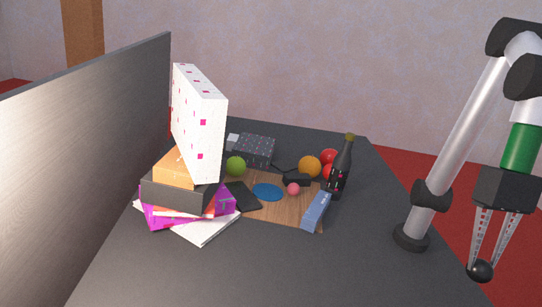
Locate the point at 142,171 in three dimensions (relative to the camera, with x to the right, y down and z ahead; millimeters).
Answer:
(-521, 74, 1286)

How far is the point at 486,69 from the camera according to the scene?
66.5 centimetres

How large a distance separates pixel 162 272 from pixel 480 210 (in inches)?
24.55

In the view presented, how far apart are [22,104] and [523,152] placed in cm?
82.5

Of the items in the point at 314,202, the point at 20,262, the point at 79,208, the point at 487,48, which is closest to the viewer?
the point at 20,262

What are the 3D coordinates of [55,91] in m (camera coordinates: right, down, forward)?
(-0.422, -0.122, 0.623)

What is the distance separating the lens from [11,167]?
531mm

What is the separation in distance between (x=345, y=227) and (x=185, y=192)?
0.484 metres

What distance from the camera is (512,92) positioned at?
517 millimetres

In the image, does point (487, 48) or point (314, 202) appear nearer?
point (487, 48)

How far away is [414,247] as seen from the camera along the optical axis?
0.877m

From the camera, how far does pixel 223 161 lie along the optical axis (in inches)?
34.67

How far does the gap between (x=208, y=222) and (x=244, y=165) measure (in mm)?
285

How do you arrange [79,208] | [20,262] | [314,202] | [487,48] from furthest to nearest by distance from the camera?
[314,202], [79,208], [487,48], [20,262]

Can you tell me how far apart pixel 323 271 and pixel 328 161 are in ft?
1.761

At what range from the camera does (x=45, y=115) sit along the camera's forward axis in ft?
1.979

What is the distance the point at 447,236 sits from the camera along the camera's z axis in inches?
93.47

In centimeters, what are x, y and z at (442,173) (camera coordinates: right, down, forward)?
(42.5, 5.0, 78.9)

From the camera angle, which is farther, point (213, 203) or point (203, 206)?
point (213, 203)

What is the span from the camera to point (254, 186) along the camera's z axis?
3.420ft

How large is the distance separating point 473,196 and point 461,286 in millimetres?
391

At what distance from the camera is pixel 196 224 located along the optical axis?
815mm
